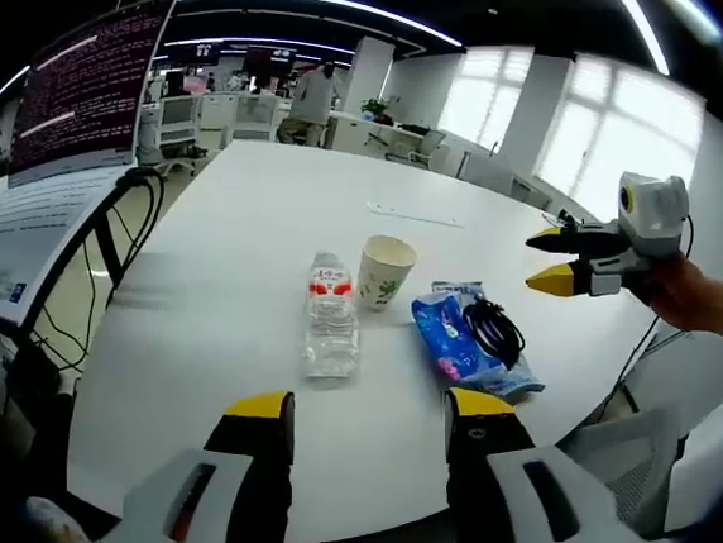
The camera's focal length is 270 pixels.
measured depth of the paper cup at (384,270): 30.7 cm
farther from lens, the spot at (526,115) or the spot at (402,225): the spot at (526,115)
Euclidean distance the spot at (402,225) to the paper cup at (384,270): 31.5 cm
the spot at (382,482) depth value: 17.9 cm
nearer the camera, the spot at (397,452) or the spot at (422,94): the spot at (397,452)
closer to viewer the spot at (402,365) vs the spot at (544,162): the spot at (402,365)
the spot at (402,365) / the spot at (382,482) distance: 14.1 cm
